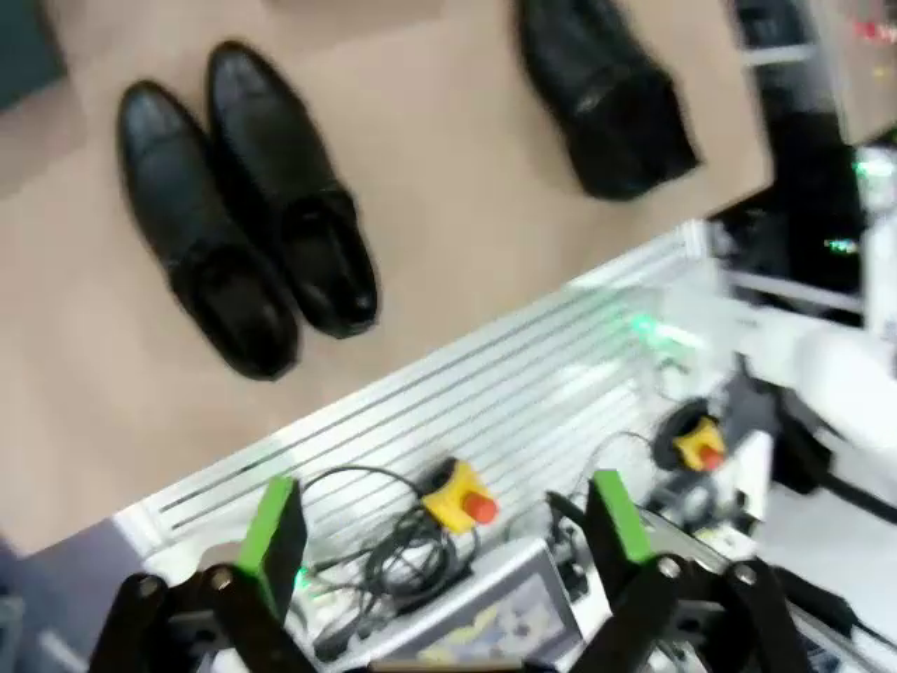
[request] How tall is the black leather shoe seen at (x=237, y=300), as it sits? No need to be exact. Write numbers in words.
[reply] Four inches
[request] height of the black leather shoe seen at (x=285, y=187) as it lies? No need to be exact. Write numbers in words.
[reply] Four inches
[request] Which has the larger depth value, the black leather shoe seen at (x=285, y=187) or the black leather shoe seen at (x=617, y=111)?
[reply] The black leather shoe seen at (x=617, y=111)
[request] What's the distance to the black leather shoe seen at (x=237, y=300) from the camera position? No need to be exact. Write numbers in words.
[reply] Fourteen inches
